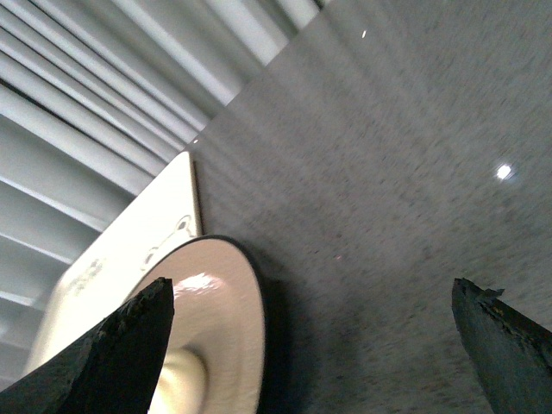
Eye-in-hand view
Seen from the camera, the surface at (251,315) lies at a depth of 0.23 m.
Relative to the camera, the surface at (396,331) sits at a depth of 0.20 m.
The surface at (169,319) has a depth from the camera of 0.10 m.
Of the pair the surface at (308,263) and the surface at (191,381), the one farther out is the surface at (308,263).
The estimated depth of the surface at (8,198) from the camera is 0.63 m.
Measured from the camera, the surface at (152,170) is 0.63 m away.
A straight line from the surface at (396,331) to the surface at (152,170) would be 0.54 m long.
